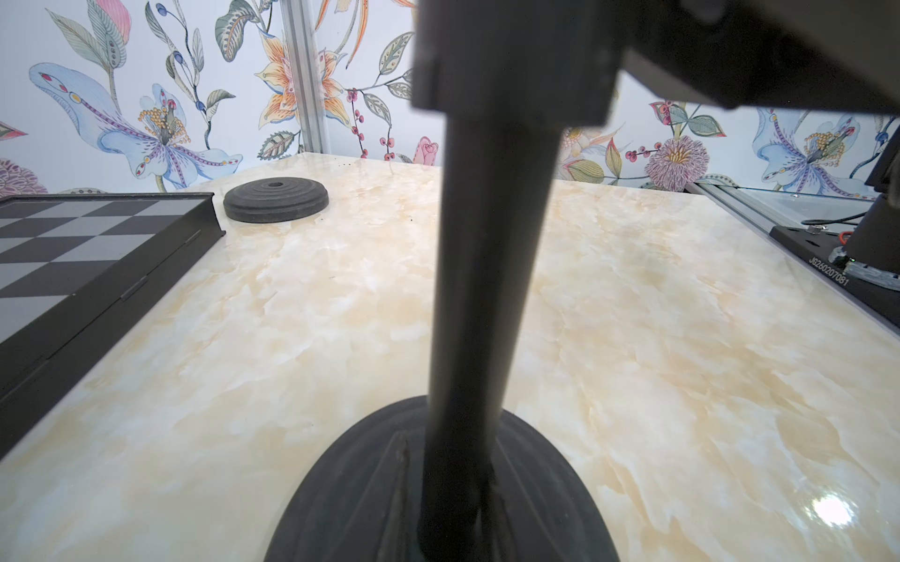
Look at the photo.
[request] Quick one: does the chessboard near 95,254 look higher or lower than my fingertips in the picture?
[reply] Higher
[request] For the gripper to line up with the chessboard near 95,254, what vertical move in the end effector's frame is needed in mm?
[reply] Up 10 millimetres
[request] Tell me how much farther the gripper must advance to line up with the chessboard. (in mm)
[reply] About 116 millimetres
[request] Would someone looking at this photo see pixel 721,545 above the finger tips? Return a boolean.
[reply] False
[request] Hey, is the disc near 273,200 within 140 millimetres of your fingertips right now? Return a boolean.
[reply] False
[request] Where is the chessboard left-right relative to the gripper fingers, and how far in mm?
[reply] Left 215 millimetres
